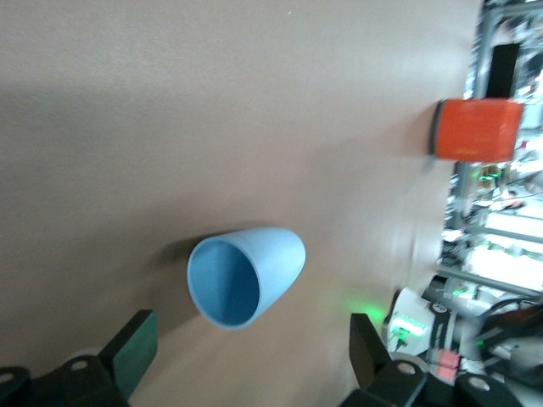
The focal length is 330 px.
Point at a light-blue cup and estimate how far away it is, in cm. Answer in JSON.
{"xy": [240, 271], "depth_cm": 33.4}
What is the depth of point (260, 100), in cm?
32.7
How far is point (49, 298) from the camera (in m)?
0.203
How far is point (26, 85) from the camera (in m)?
0.174
